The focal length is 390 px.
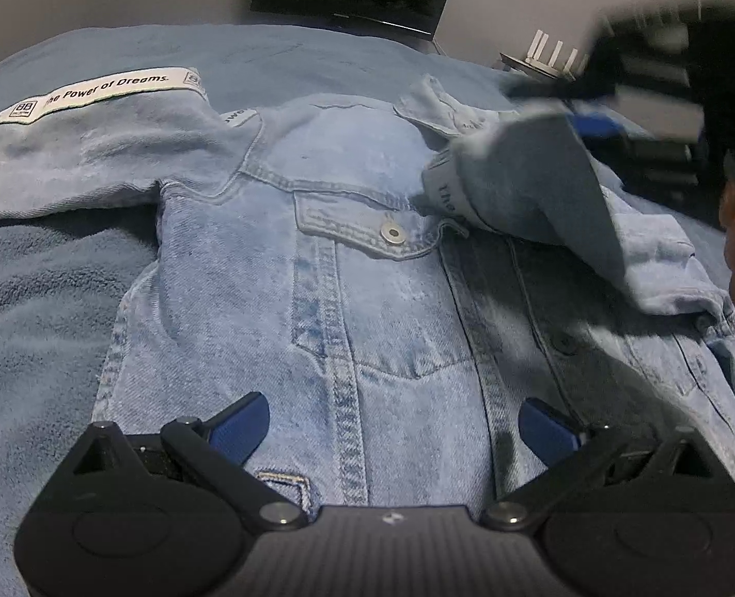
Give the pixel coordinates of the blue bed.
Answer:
[37,294]

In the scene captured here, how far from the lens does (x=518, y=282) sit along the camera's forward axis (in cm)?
25.3

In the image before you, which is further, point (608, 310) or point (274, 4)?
point (274, 4)

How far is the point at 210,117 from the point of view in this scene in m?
0.253

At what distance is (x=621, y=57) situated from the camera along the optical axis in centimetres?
11.5

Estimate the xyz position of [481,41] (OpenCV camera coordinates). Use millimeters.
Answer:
(532, -1252, 1505)

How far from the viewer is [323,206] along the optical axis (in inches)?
9.88

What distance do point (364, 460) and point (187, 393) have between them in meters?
0.073

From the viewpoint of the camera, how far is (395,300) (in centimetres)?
21.1

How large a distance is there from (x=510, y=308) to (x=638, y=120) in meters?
2.231

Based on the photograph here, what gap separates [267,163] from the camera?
263 millimetres

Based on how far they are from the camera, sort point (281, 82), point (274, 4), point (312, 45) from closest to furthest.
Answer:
point (281, 82)
point (312, 45)
point (274, 4)

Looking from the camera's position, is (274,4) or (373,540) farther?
(274,4)

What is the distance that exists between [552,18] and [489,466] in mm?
2071

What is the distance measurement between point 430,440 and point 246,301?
4.14 inches

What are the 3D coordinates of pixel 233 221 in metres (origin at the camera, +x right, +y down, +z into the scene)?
(-0.076, -0.043, 0.205)

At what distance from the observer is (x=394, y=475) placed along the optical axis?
13.8 centimetres

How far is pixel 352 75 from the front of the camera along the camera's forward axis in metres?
0.492
